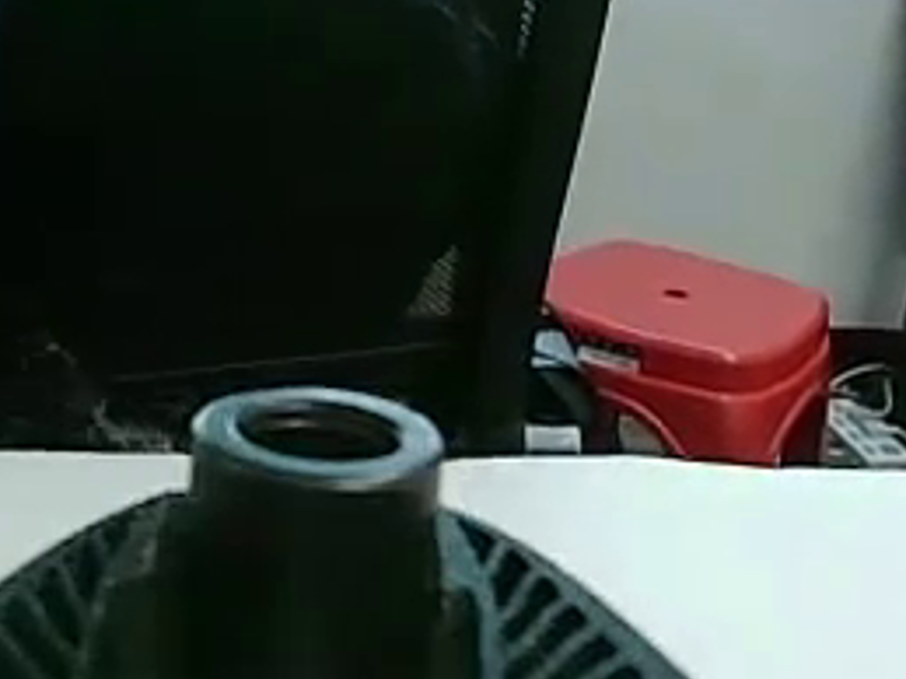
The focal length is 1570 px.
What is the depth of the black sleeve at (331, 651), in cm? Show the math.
True size: about 2.1 cm
Opposite edges: (171, 648), (433, 654)
Size in the image = sqrt((433 - 171)^2 + (654 - 648)^2) = 262 px
Depth = focal length * true size / size in the image = 1570 * 2.1 / 262 = 12.6 cm
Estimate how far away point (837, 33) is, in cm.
255.8
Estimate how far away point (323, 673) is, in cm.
12.6
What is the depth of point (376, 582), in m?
0.125
